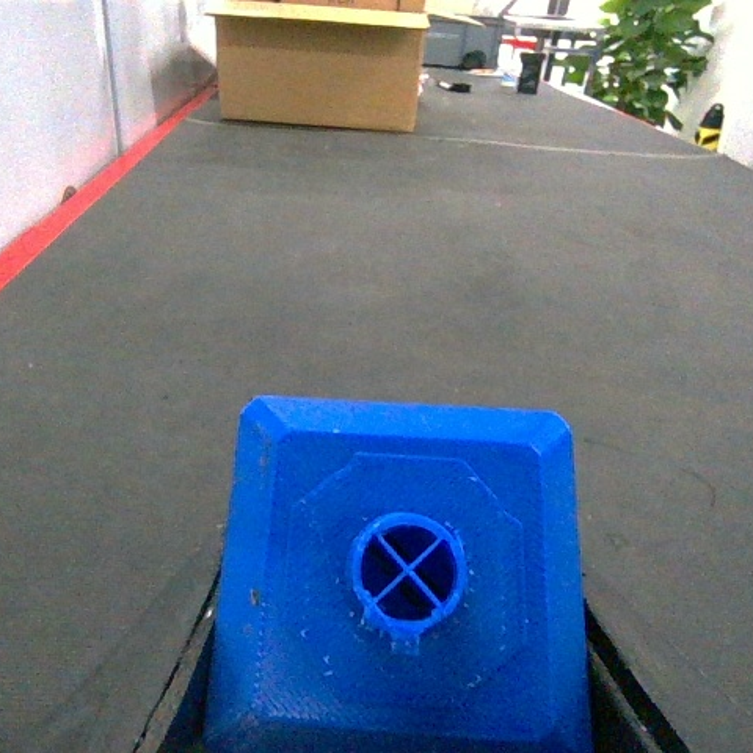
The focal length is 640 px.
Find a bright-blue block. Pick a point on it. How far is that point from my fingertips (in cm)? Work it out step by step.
Where the fingertips would meet: pixel (388, 536), depth ~ 10.0 cm
Bright-blue block: pixel (400, 611), depth ~ 7.1 cm
Ahead = object depth - fingertip depth = 7.1 - 10.0 = -2.9 cm
Right of the fingertips ~ -0.1 cm
Down from the fingertips ~ 0.2 cm
Straight-line distance = sqrt(ahead**2 + right**2 + down**2) = sqrt((-2.9)**2 + (-0.1)**2 + 0.2**2) = 2.9 cm
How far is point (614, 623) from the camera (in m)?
0.077
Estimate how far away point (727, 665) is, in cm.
33.9
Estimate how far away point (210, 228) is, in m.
0.872
